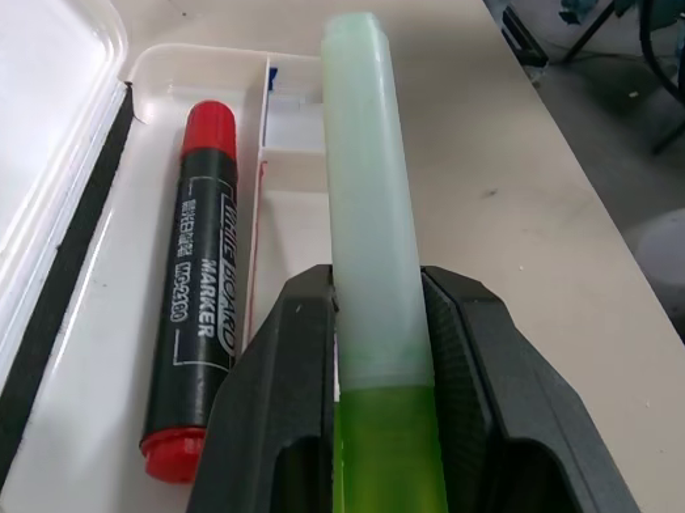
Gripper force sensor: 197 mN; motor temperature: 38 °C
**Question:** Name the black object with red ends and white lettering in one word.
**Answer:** Marker

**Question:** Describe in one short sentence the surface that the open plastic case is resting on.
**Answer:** The case is resting on a cream-coloured tabletop.

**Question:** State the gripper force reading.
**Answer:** 197 mN

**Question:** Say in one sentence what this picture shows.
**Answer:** A dark gripper holds a pale green, pen-like object above an open white plastic case with a black and red whiteboard marker in it, on a light table.

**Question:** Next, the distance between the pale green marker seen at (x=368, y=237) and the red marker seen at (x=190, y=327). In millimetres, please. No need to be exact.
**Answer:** 51 millimeters

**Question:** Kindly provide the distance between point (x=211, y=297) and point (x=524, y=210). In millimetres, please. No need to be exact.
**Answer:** 122 millimeters

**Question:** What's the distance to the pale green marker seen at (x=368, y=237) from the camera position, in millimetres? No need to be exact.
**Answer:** 92 millimeters

